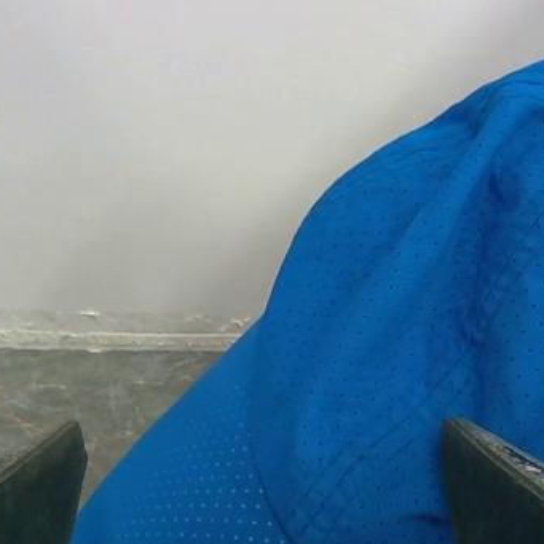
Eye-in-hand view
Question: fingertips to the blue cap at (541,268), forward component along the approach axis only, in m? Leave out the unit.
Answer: 0.035

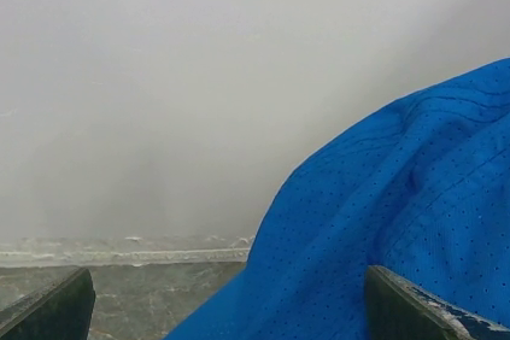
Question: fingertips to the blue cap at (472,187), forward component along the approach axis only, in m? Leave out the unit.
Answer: 0.023

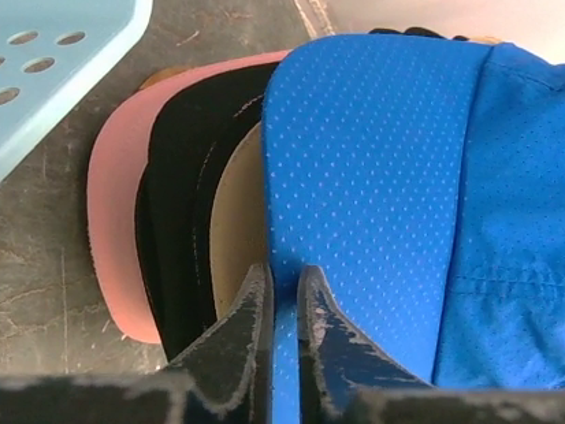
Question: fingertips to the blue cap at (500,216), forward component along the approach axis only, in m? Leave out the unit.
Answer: 0.044

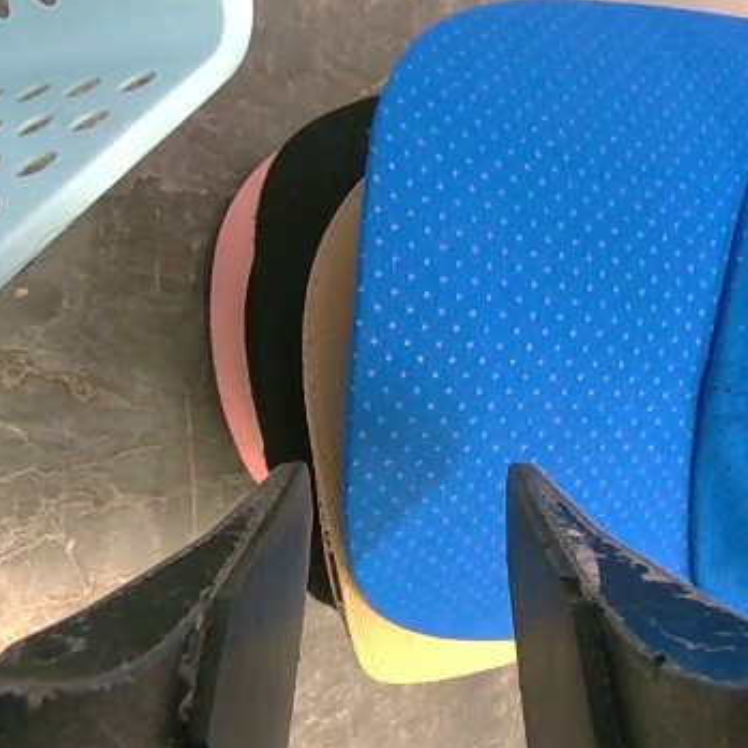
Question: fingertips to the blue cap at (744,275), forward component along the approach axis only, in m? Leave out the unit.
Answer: 0.043

